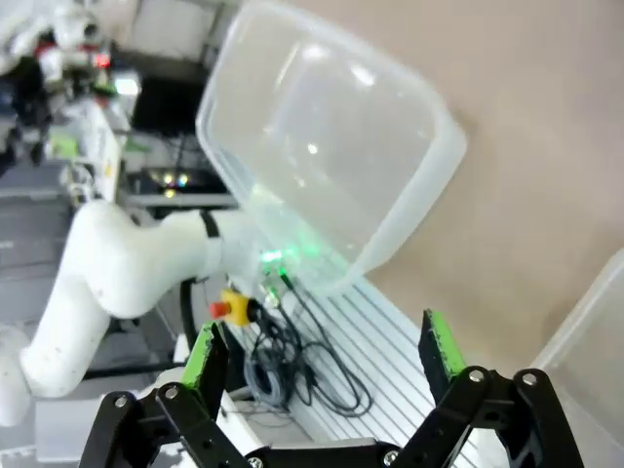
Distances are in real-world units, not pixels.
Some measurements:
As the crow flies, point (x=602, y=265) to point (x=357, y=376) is 48.2 cm.
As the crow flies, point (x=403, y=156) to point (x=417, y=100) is 6.3 cm.
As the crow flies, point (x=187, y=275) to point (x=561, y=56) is 60.0 cm.
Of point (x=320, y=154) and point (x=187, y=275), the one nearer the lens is point (x=320, y=154).
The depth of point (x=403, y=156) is 36.8 cm.
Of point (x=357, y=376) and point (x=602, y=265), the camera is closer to point (x=602, y=265).
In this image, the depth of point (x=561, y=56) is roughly 23.3 cm.
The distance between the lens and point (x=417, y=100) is 34.8 cm.
